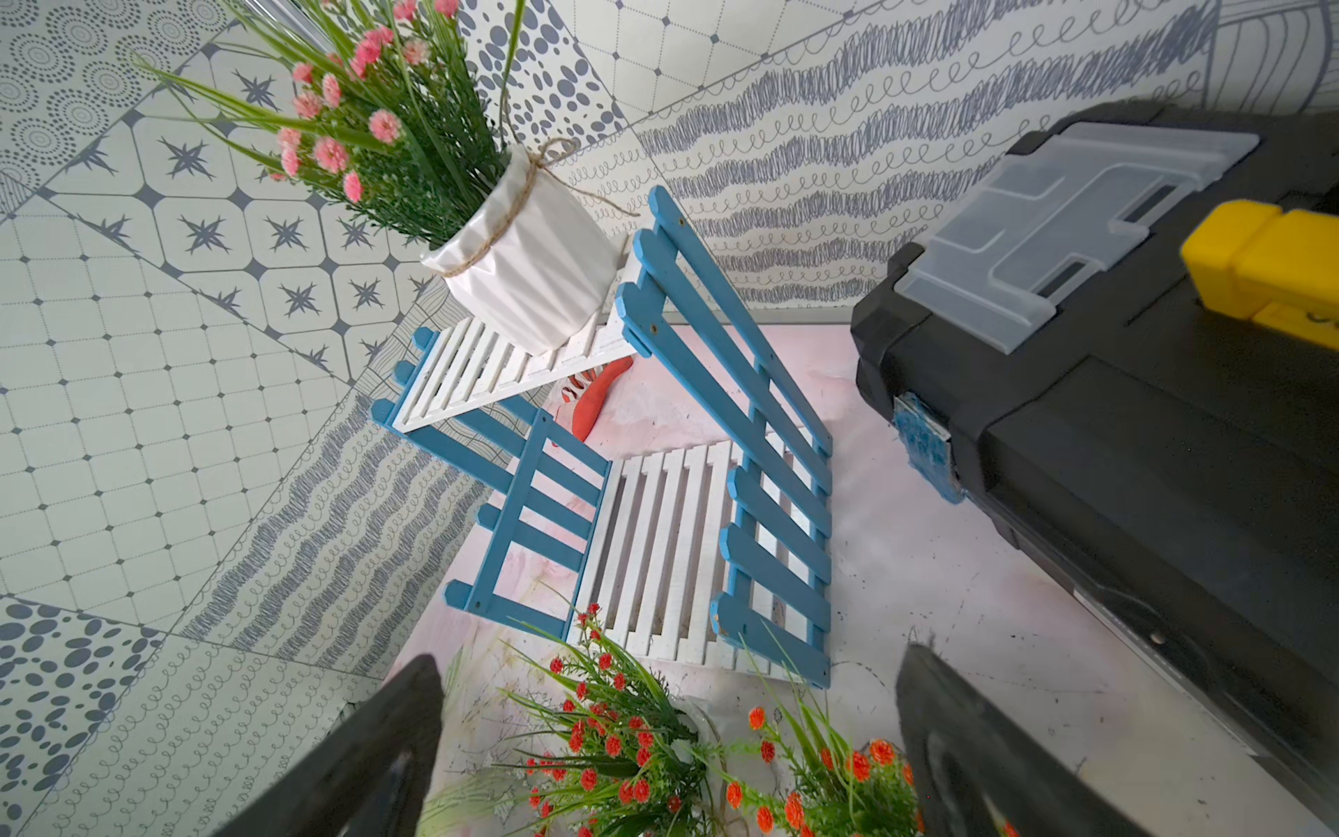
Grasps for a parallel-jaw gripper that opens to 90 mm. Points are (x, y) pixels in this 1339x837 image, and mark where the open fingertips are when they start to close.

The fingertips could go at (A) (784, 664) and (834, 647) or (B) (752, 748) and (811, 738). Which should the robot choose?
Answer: B

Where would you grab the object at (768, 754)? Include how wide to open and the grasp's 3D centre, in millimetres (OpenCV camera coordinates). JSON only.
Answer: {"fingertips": [[775, 778], [789, 703]], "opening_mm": 35, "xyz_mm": [66, 172, 262]}

